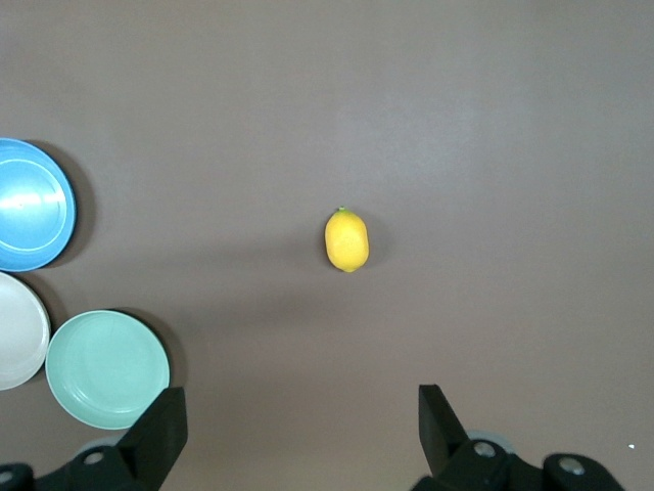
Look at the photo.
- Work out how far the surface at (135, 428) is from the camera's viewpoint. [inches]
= 5
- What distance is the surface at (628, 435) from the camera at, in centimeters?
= 62
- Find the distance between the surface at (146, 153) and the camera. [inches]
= 23
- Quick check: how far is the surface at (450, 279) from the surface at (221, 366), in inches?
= 15
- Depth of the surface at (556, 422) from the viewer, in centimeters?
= 63
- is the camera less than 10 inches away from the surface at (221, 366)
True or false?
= False
